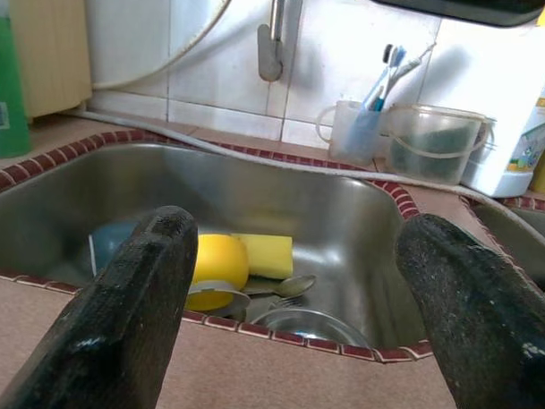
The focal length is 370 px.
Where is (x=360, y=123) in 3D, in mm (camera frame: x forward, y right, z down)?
(487, 118, -110)

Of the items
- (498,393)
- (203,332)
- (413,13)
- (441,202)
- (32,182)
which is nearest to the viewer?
(498,393)

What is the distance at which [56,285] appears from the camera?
218mm

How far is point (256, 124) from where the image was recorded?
0.572 meters

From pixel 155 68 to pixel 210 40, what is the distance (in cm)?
9.6

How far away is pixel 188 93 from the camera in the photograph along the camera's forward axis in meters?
0.566

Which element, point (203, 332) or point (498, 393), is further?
point (203, 332)

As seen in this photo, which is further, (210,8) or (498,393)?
(210,8)

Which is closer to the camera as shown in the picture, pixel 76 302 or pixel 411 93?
pixel 76 302

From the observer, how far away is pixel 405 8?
1.580 ft

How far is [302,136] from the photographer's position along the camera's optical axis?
0.567m

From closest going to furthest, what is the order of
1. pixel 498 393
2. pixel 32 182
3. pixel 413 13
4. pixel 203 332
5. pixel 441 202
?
pixel 498 393, pixel 203 332, pixel 32 182, pixel 441 202, pixel 413 13

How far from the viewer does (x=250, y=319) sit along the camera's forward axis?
1.446 feet

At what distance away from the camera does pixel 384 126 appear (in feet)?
1.597

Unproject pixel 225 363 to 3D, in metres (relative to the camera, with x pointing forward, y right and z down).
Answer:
(0.183, -0.024, 0.080)

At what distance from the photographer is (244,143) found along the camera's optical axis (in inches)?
21.06

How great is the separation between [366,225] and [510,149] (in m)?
0.196

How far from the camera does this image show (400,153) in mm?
452

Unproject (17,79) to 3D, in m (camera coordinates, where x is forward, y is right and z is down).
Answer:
(0.360, -0.257, -0.126)

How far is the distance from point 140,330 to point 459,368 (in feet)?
0.206

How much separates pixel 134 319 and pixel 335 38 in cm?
52.6

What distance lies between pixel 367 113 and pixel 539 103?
0.193m

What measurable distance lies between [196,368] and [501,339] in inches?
5.91
